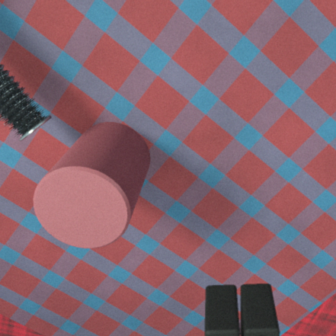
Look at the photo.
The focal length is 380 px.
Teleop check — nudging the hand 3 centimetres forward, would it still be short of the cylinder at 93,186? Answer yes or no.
yes

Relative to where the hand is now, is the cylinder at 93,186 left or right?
left

